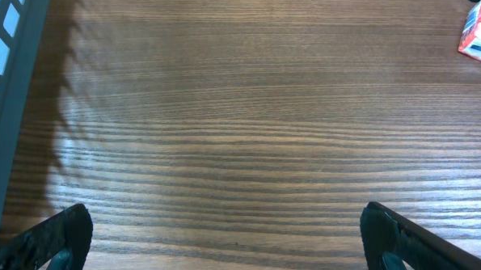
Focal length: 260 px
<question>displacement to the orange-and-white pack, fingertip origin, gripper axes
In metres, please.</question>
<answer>0.252 to the right; 0.027 up; 0.207 forward</answer>
